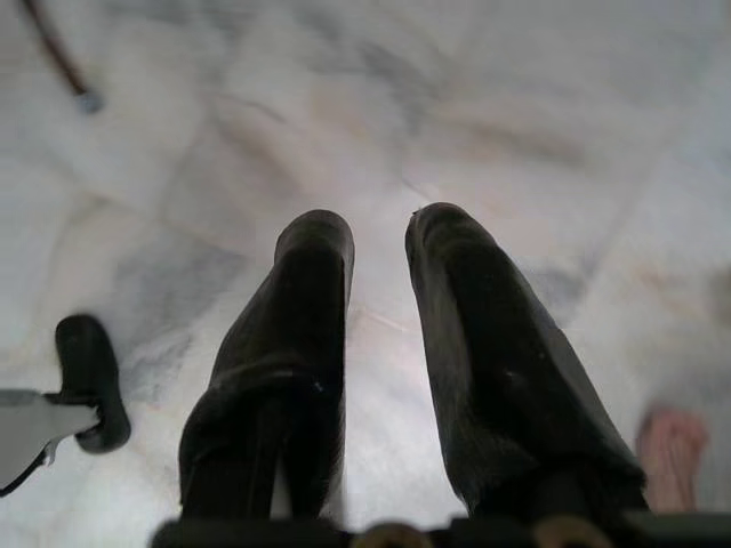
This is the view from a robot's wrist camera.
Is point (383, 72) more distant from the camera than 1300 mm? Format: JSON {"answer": false}
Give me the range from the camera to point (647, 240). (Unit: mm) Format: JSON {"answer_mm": 676}
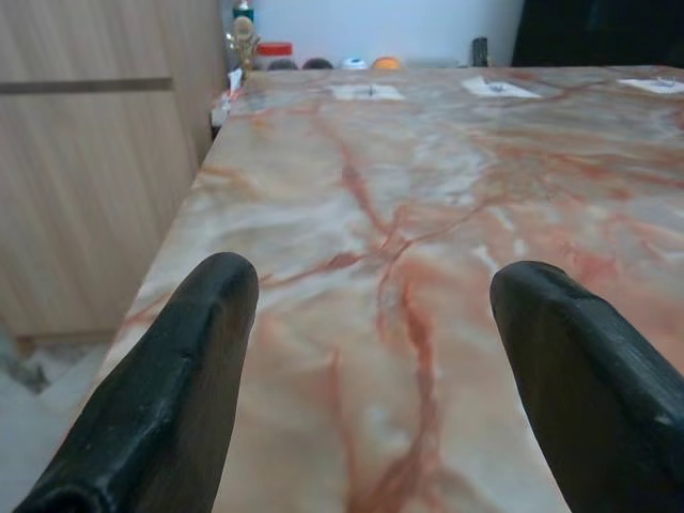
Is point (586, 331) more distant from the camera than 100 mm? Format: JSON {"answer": false}
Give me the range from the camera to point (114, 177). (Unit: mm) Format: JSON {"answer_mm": 887}
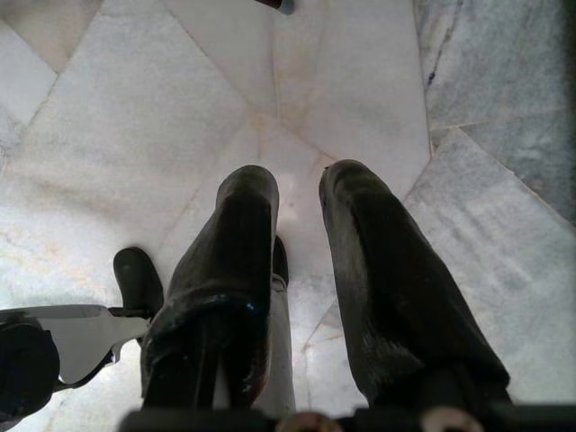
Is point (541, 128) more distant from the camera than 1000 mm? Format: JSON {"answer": false}
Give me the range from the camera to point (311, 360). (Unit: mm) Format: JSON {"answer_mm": 682}
